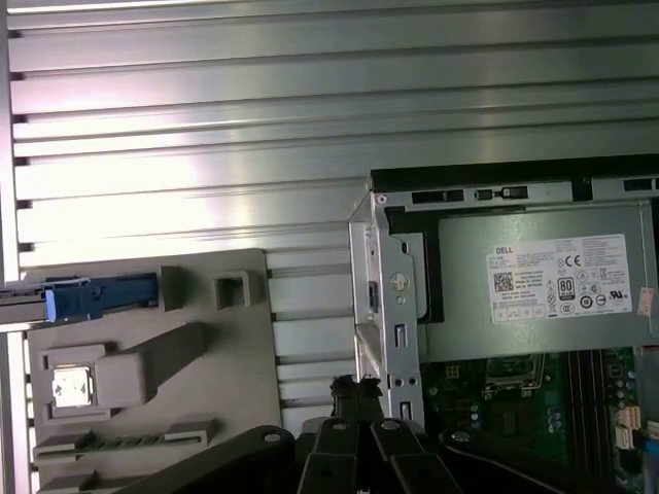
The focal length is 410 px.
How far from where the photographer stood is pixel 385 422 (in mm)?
121

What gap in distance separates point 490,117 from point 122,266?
36.7 cm

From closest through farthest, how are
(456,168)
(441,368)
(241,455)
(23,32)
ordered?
1. (241,455)
2. (456,168)
3. (441,368)
4. (23,32)

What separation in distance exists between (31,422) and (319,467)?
400mm

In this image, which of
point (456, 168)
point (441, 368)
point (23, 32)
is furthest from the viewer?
point (23, 32)

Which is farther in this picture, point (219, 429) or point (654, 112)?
point (654, 112)

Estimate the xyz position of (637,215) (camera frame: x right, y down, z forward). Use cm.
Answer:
(16.8, -2.0, 21.9)

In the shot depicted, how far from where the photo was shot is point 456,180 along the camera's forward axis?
0.681ft

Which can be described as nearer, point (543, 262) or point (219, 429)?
point (543, 262)

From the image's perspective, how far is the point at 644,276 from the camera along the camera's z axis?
218 mm

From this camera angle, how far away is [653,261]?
21.9cm

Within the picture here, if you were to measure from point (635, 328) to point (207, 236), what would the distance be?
322 millimetres

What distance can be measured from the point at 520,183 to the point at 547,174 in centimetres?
1.5

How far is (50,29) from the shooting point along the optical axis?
1.231ft

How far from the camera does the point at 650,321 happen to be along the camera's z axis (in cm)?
21.8

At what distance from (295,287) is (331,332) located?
0.173 ft

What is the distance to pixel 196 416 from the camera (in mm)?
361

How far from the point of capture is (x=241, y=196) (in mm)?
373

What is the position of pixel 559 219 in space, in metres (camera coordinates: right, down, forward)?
(0.124, -0.017, 0.218)

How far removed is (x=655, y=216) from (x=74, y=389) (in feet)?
1.44

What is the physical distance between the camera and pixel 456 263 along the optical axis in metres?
0.22

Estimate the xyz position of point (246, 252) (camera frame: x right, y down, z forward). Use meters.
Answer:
(-0.074, 0.001, 0.368)

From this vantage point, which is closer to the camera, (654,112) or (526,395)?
(526,395)
